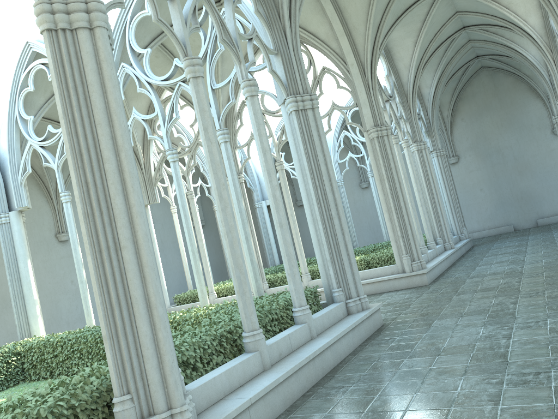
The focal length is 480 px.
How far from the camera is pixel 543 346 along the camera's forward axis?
513 centimetres

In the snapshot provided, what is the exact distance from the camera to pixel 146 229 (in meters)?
4.01

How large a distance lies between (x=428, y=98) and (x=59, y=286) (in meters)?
15.8

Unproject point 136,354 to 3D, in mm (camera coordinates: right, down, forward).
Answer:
(-1136, 1154, 3854)

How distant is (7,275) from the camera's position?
11.9 meters

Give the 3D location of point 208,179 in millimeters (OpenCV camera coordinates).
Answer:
(-2943, -1261, 20153)

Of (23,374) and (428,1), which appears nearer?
(23,374)

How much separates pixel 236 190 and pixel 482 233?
17458 millimetres

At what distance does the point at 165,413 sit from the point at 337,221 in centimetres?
479

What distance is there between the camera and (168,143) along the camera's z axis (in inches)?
380

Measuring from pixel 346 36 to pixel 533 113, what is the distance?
14.0 metres

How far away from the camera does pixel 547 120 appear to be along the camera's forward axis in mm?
21594

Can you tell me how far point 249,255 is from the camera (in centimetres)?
888

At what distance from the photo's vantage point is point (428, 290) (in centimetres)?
1074

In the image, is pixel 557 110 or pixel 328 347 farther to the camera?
pixel 557 110

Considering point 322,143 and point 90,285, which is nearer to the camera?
point 322,143

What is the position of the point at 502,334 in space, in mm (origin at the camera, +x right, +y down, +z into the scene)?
(2740, 1532, 5918)

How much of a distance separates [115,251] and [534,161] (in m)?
22.3

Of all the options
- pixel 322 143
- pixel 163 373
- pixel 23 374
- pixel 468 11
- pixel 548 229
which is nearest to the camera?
pixel 163 373

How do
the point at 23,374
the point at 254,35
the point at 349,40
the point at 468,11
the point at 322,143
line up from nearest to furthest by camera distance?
the point at 254,35 < the point at 322,143 < the point at 23,374 < the point at 349,40 < the point at 468,11

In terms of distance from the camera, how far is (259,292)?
8834mm

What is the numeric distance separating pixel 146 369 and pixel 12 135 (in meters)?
10.2

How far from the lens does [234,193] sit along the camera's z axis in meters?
8.97
